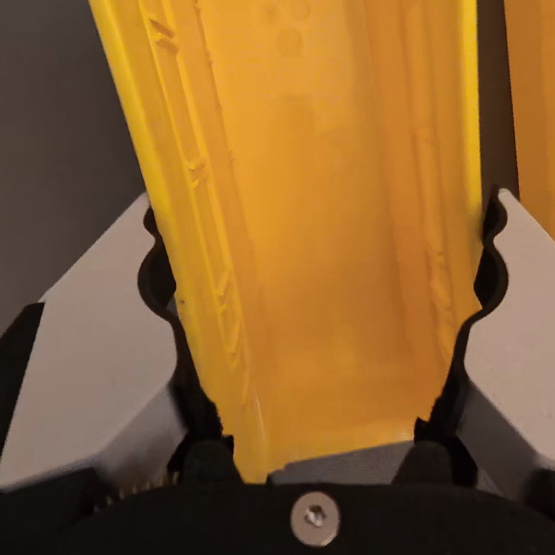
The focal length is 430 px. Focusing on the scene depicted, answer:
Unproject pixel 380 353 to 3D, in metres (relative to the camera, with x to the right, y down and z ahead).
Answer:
(0.057, 0.039, 0.229)

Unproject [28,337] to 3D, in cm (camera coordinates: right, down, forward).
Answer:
(-4.5, 1.0, 8.7)

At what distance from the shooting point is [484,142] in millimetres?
254

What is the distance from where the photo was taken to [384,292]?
222 millimetres

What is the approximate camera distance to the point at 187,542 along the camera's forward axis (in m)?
0.05

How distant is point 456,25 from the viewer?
107 millimetres

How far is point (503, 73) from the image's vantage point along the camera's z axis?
233 millimetres

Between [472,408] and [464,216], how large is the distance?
3.01 inches

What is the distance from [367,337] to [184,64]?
0.517 feet

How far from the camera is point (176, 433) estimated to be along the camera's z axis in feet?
0.26

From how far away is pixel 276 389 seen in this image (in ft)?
0.75

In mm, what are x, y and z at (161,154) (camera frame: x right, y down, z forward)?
(-32, -36, 123)

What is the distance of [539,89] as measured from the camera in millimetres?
193

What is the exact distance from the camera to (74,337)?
86 mm
